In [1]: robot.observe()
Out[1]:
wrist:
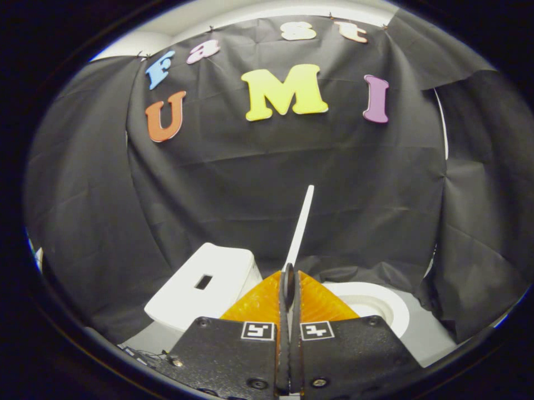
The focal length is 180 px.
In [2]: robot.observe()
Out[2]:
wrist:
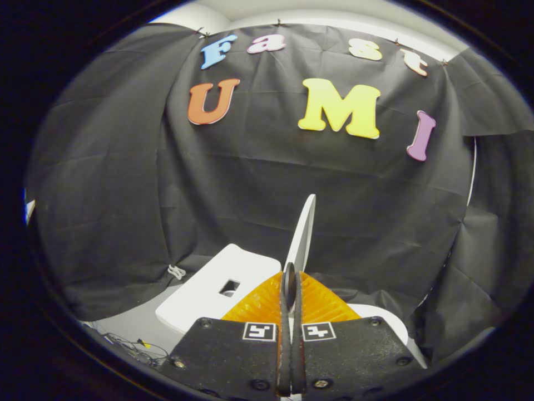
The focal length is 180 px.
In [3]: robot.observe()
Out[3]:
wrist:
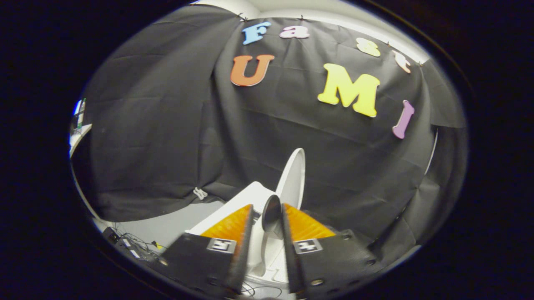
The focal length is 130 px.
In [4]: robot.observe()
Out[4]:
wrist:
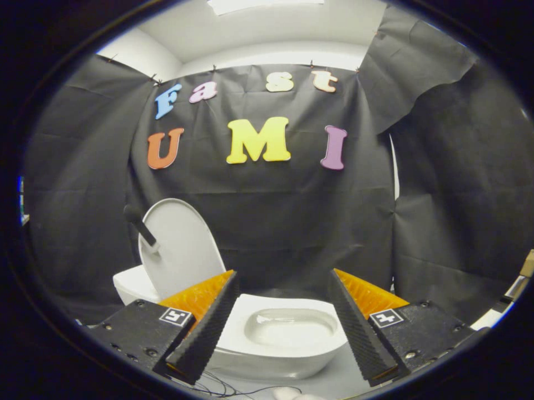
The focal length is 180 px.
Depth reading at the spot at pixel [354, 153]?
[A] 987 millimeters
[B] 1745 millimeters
A
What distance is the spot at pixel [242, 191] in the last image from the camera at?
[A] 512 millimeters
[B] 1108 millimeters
B
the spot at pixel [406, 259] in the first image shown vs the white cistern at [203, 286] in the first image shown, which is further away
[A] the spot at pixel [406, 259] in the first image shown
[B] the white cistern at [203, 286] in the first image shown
A
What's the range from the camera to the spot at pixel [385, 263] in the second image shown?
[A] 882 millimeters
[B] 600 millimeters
A
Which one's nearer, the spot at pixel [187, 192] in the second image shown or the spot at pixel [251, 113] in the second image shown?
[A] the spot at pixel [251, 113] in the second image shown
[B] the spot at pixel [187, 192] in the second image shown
A
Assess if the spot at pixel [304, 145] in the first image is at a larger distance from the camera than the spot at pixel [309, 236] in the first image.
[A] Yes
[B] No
B
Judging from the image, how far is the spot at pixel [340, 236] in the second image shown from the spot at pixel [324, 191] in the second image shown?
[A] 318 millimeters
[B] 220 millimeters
A
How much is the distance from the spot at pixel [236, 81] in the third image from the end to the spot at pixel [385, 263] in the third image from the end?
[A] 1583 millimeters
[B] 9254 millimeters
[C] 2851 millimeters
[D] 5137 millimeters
A
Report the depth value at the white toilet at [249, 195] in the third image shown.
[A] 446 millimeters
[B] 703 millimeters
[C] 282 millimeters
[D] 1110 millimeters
A
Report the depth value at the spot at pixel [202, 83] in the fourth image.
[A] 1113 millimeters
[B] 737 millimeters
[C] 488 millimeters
A
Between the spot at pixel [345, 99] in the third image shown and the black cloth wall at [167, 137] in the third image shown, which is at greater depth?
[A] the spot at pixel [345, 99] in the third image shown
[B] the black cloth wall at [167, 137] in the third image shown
B
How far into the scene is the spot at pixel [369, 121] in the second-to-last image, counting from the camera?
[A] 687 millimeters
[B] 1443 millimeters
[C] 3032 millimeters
A
